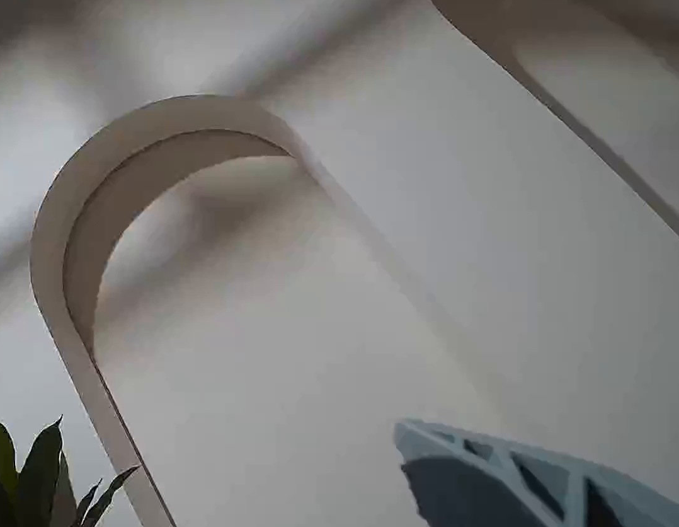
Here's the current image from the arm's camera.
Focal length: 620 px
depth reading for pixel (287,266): 162 cm.
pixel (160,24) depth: 173 cm.
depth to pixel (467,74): 156 cm.
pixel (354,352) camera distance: 153 cm.
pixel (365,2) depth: 168 cm.
